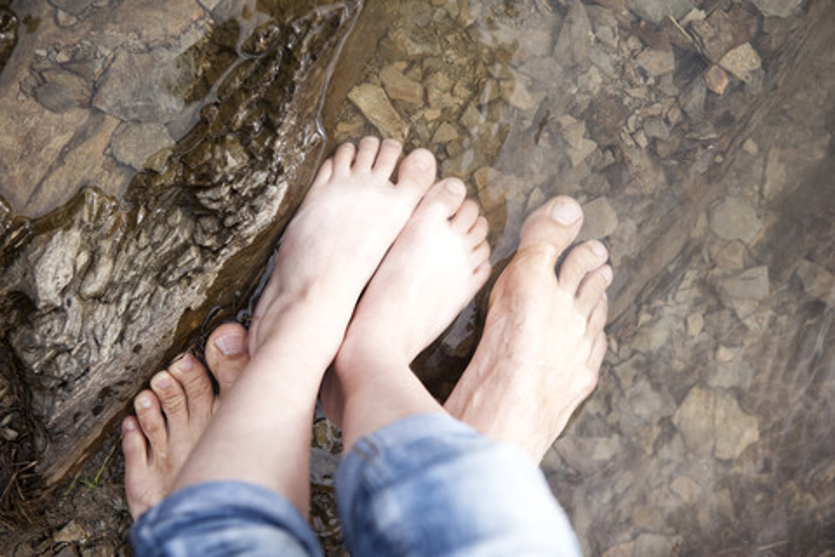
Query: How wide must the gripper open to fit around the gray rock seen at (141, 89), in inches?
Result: 2.1 inches
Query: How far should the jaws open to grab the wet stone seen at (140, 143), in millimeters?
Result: 34 millimeters
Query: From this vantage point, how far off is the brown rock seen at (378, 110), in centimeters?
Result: 90.0 centimeters
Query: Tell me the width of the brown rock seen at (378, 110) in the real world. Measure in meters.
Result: 0.025 meters
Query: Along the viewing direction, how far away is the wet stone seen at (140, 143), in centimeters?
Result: 78.2 centimeters
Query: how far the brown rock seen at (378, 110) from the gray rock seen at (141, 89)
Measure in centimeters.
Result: 21.3 centimeters
